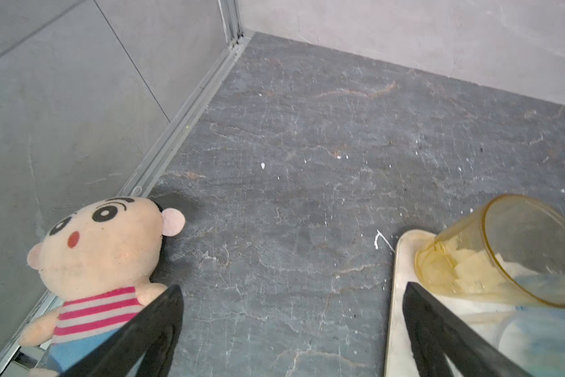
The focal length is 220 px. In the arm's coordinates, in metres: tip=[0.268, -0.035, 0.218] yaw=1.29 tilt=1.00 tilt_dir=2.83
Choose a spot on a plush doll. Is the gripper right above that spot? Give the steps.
Plush doll: at (94, 259)
Going straight down, the gripper lands at: (285, 308)
Error right in the image ≈ -0.186 m
Error up in the image ≈ 0.038 m
Image right, in the arm's axes = (cos(yaw), sin(yaw)) = (cos(1.29), sin(1.29)) = (0.277, 0.961)
Image up, in the arm's axes = (-sin(yaw), cos(yaw)) = (-0.961, 0.277)
Move = error right × image right + error up × image up = -0.186 × (0.277, 0.961) + 0.038 × (-0.961, 0.277) = (-0.088, -0.168) m
Target = tip + move = (0.268, -0.035) + (-0.088, -0.168) = (0.180, -0.203) m
Distance to move = √((-0.088)² + (-0.168)²) = 0.190 m
Lined up (within 0.02 m)? 0.190 ≥ 0.02, so no
